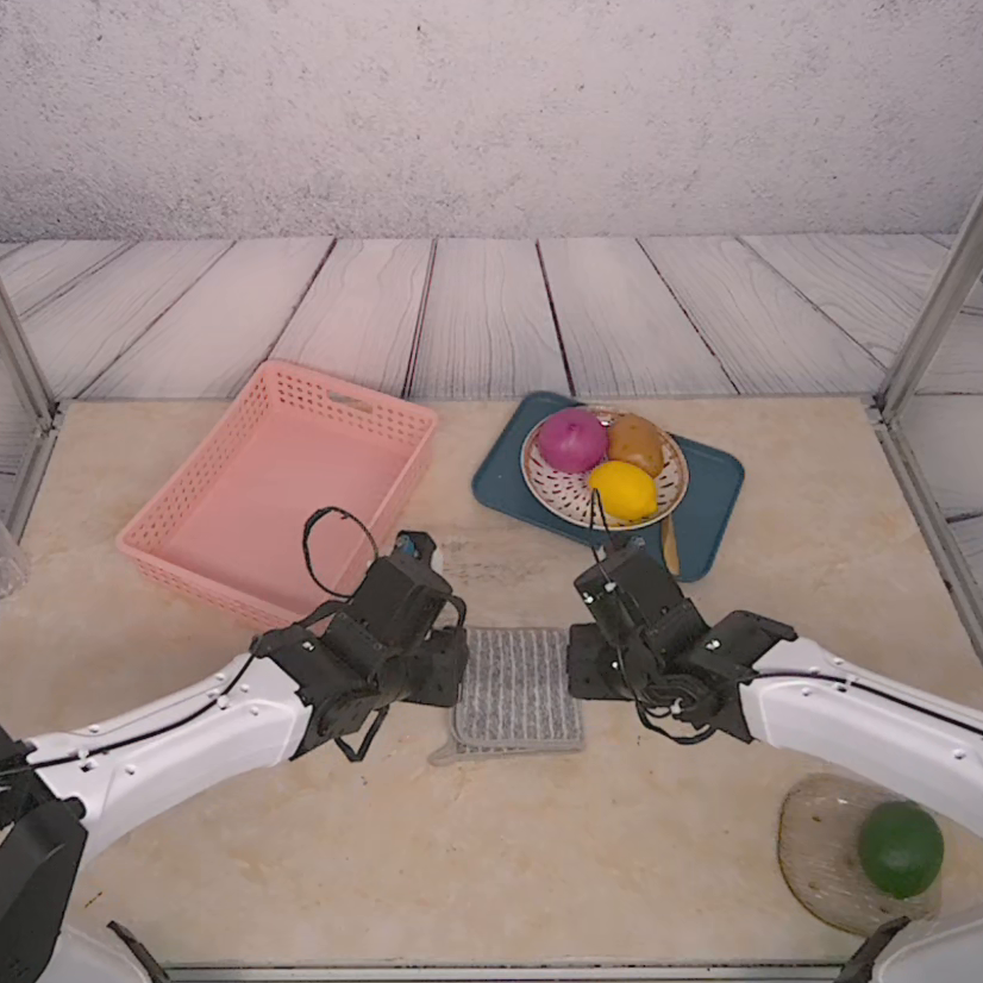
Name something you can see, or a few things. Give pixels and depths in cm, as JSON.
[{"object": "brown round fruit", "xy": [628, 436], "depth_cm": 112.5}, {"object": "teal rectangular tray", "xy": [501, 481], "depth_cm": 114.3}, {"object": "purple onion", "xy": [569, 440], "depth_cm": 110.9}]
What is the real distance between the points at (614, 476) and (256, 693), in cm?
63.6
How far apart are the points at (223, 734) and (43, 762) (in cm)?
11.1
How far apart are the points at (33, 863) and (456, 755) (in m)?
0.548
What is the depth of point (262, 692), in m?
0.578
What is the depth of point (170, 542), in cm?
108.2
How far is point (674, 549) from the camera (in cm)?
107.2
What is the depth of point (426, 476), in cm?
115.2
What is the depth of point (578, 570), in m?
1.063
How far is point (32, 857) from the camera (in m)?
0.422
